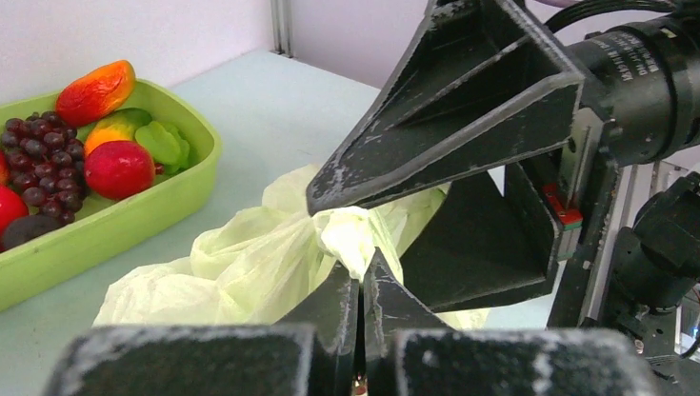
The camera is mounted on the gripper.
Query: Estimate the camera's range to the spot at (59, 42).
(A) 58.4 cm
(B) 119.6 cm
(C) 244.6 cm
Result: A
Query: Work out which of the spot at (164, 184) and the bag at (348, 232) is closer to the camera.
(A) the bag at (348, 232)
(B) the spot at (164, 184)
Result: A
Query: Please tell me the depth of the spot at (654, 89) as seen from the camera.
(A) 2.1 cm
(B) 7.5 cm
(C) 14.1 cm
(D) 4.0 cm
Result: C
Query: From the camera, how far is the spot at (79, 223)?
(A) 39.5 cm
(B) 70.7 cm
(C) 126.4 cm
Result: A
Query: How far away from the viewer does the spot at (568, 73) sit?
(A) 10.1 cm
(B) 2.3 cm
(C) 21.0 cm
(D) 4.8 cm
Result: A
